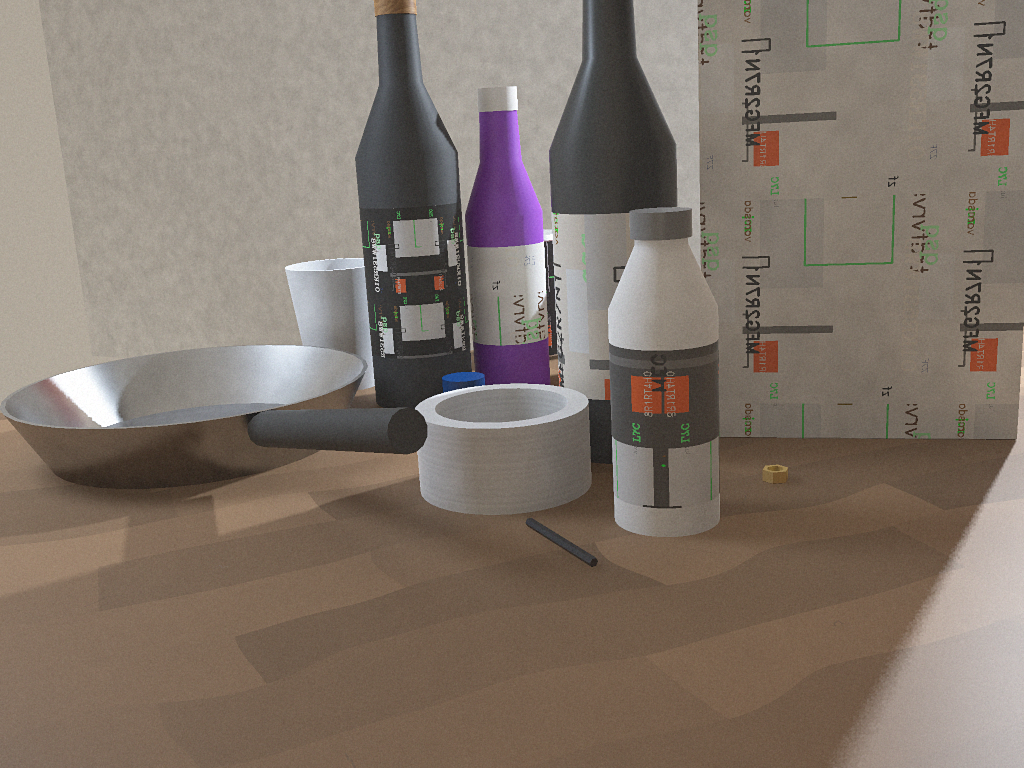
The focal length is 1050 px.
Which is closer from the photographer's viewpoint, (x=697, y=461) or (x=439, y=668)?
(x=439, y=668)

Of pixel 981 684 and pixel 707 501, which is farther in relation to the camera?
pixel 707 501

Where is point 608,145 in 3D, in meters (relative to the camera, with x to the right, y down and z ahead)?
(0.054, -0.134, 0.592)

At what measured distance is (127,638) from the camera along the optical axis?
443 millimetres

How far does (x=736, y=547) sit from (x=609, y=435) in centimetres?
14.7

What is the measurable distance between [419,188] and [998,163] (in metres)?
0.375

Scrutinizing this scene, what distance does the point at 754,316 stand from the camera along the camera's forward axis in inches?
25.69

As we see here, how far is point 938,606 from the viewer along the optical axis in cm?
43.1

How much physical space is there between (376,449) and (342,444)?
0.032m

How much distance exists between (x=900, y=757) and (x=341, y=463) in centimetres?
41.2

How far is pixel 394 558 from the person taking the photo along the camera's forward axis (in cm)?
51.1

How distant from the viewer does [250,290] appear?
5212 mm

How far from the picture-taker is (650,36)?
3947 millimetres

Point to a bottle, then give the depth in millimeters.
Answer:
[664,383], 500 millimeters

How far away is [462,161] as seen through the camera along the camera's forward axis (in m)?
4.461

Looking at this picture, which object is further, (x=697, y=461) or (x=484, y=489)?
(x=484, y=489)

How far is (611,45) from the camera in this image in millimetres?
599

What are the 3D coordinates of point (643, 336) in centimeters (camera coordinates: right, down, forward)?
(6.2, -2.3, 49.8)
